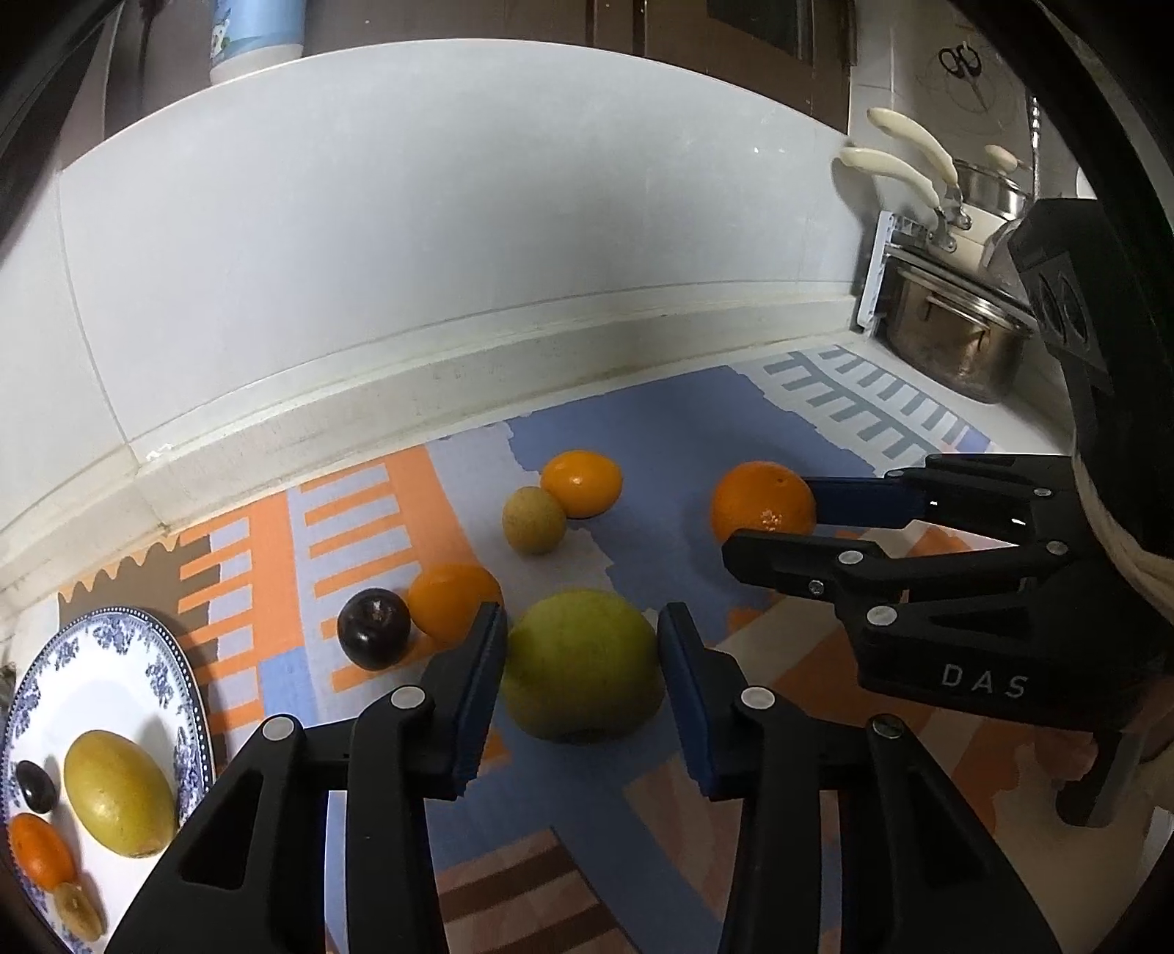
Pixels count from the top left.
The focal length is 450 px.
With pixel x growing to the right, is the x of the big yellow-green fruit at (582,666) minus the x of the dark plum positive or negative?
positive

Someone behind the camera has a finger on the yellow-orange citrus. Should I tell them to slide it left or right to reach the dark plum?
left

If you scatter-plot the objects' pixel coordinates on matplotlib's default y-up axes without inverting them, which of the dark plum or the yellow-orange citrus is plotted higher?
the dark plum

